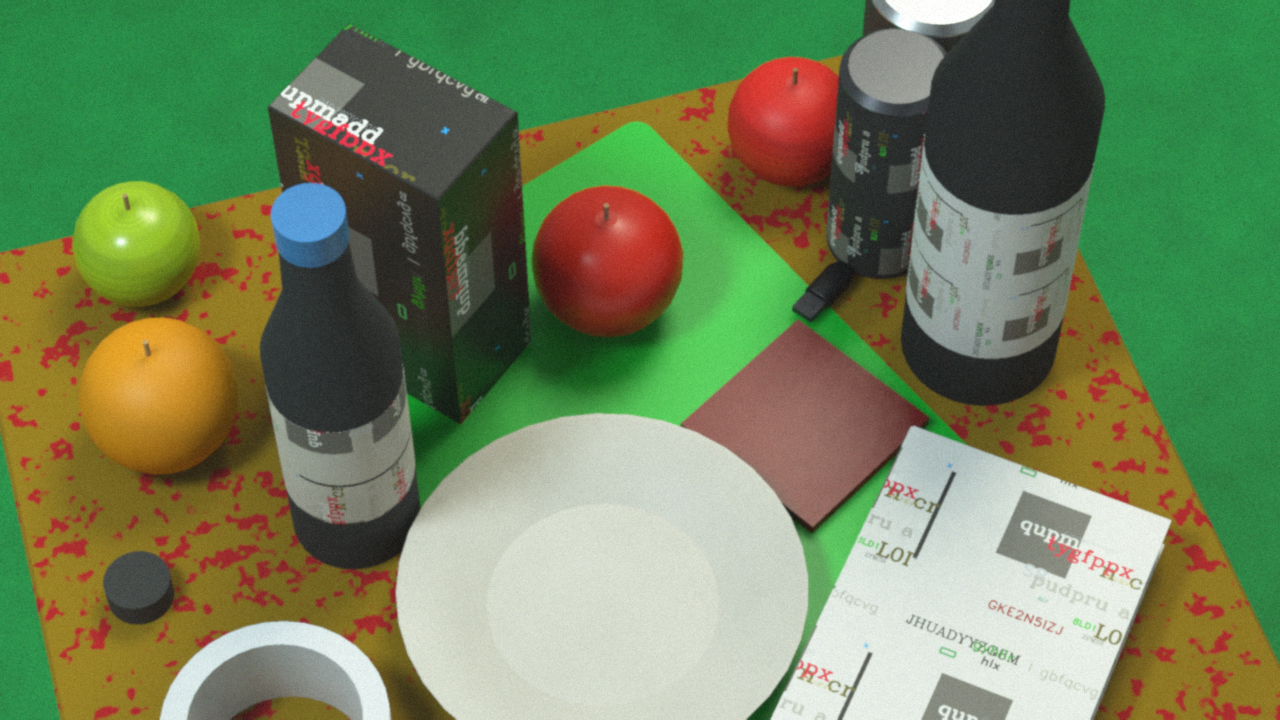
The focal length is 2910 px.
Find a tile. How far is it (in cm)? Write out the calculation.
Pixel: (808, 423)
Edge pixels: (742, 369), (871, 476)
Apparent size = √((871 − 742)² + (476 − 369)²) = 168 px
Real size ≈ 8.4 cm
Depth = focal length × real size ÷ apparent size = 2910 × 8.4 ÷ 168 = 145.5 cm
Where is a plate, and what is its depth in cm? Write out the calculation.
Pixel: (602, 578)
Edge pixels: (399, 567), (805, 567)
Apparent size = 805 − 399 = 406 px
Real size ≈ 18.5 cm
Depth = focal length × real size ÷ apparent size = 2910 × 18.5 ÷ 406 = 132.6 cm
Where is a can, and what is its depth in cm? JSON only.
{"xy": [879, 149], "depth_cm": 135.2}
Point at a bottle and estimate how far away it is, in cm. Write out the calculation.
Pixel: (336, 391)
Edge pixels: (266, 389), (402, 363)
Apparent size = √((402 − 266)² + (389 − 363)²) = 138 px
Real size ≈ 5.9 cm
Depth = focal length × real size ÷ apparent size = 2910 × 5.9 ÷ 138 = 124.4 cm
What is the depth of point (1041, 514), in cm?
133.2
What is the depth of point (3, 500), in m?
2.460
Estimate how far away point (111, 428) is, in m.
1.331
